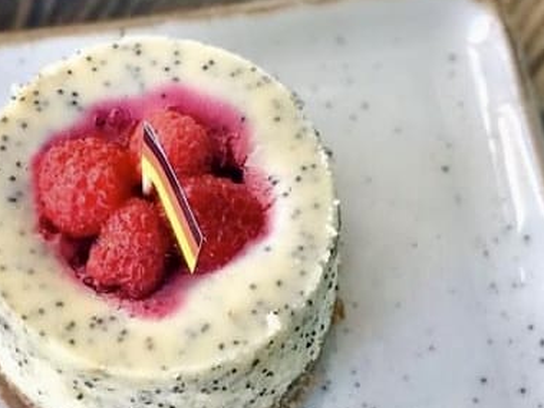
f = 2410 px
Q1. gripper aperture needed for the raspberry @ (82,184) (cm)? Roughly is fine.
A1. Measured across, the raspberry @ (82,184) comes to 2cm.

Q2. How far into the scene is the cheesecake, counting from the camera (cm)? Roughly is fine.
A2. The distance between the camera and the cheesecake comes out to 51cm.

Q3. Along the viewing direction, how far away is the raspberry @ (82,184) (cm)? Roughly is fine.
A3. In camera coordinates, the raspberry @ (82,184) has a depth of 52cm.

